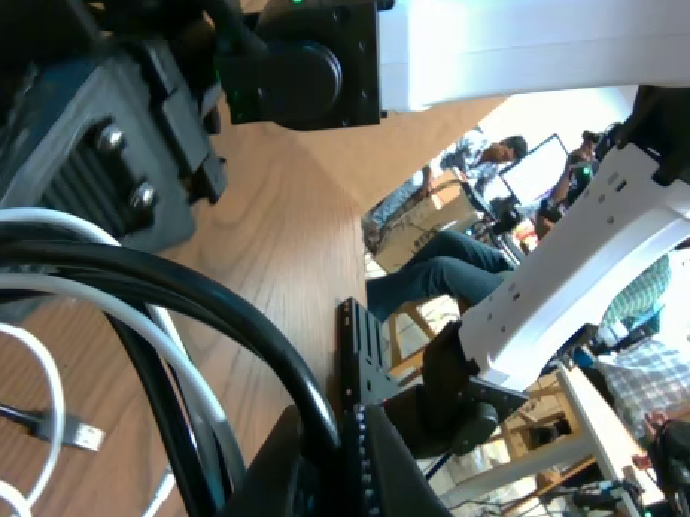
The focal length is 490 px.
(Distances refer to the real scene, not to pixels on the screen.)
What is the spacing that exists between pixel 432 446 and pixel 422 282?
1.536 meters

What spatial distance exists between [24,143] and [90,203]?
25mm

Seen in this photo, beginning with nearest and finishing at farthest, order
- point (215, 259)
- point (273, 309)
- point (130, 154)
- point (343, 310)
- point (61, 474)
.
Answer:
1. point (130, 154)
2. point (61, 474)
3. point (215, 259)
4. point (273, 309)
5. point (343, 310)

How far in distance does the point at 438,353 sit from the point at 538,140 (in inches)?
120.48

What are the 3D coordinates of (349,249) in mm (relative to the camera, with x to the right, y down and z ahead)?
(7, -15, 794)

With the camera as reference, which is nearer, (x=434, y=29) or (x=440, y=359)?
(x=434, y=29)

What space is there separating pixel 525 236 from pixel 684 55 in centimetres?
232.6

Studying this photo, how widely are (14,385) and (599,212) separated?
362 mm

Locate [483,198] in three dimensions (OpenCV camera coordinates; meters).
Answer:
(0.794, -0.342, 2.792)

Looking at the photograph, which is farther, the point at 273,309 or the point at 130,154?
the point at 273,309

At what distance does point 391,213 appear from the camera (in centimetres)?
301.9

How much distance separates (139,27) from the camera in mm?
212

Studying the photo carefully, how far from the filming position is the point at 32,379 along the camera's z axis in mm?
268

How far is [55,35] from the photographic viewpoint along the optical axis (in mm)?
153

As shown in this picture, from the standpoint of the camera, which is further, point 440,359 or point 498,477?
point 498,477

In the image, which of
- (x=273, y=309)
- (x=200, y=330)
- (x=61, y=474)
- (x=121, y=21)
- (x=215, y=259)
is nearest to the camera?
(x=121, y=21)

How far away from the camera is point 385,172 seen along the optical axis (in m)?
0.951

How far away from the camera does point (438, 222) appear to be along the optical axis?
275.6cm

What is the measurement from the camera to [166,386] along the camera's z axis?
0.323ft

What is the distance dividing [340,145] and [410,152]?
0.137 metres

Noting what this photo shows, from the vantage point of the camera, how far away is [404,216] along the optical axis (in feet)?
9.754

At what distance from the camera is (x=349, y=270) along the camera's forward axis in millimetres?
741

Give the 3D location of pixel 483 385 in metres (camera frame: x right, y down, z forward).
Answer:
(0.108, 0.099, 0.380)
